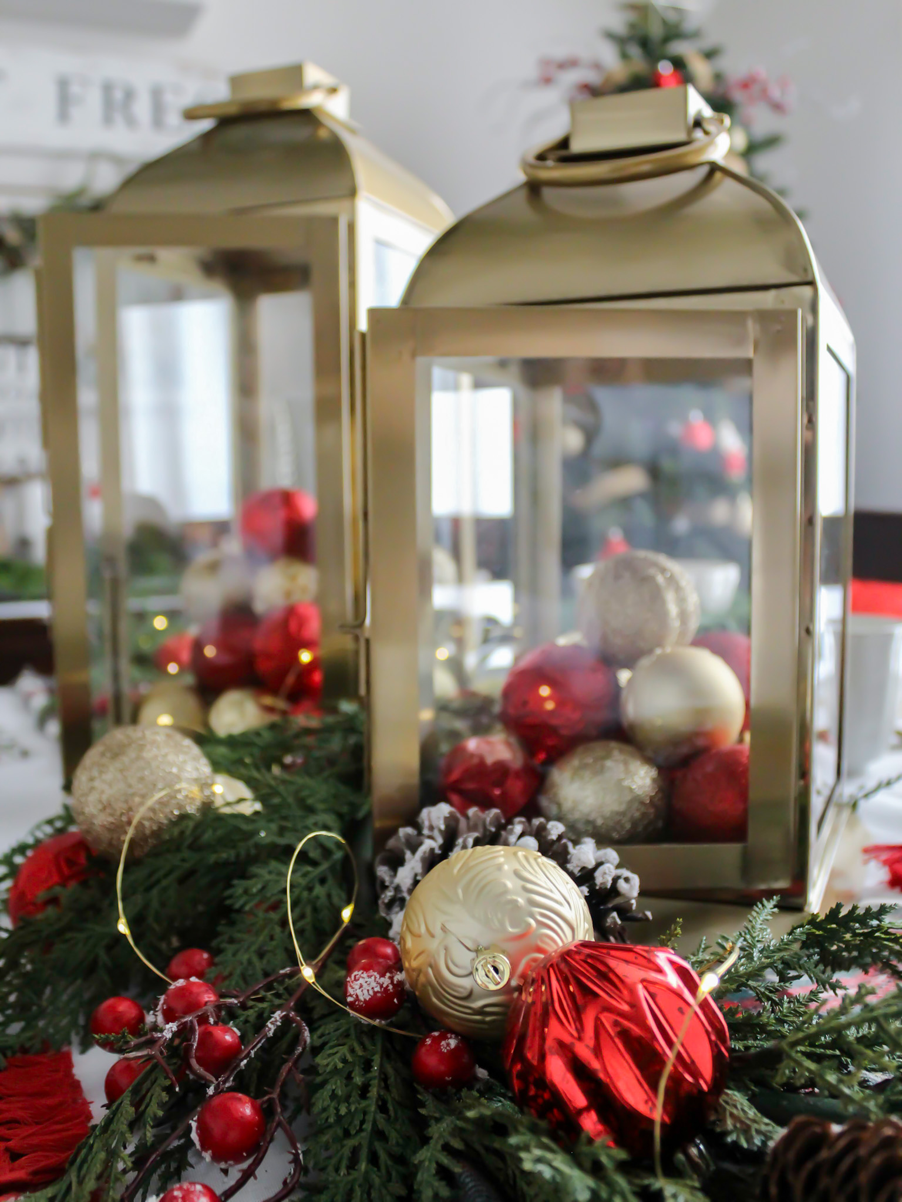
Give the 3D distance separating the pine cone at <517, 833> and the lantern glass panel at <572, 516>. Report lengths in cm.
16.4 centimeters.
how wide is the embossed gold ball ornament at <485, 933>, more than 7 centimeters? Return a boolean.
False
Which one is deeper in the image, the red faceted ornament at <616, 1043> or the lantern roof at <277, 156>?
The lantern roof.
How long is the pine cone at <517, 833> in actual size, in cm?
8.7 centimeters.
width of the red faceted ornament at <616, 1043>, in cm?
6.0 centimeters.
